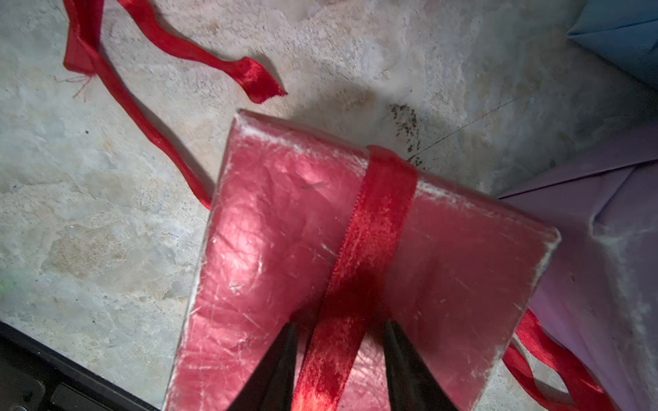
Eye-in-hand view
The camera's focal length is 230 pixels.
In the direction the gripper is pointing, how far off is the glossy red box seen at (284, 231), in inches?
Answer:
0.4 inches
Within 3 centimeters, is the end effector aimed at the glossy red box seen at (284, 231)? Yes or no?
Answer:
no
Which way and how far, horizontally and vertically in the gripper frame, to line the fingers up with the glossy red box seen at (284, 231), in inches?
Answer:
0.8 inches left, 1.6 inches up
